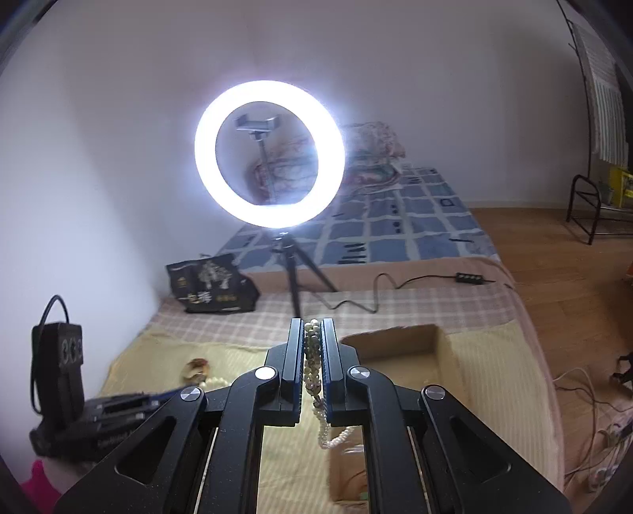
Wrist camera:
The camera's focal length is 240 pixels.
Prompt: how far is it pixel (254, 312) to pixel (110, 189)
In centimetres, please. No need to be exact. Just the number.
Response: 55

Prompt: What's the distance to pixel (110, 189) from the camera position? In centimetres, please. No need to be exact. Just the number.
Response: 49

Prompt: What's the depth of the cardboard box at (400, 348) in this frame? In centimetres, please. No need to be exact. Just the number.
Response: 37

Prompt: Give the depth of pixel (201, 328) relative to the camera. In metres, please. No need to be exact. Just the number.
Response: 0.55

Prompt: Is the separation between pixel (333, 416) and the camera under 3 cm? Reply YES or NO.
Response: NO.

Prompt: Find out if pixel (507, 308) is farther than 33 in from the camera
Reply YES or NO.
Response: NO.

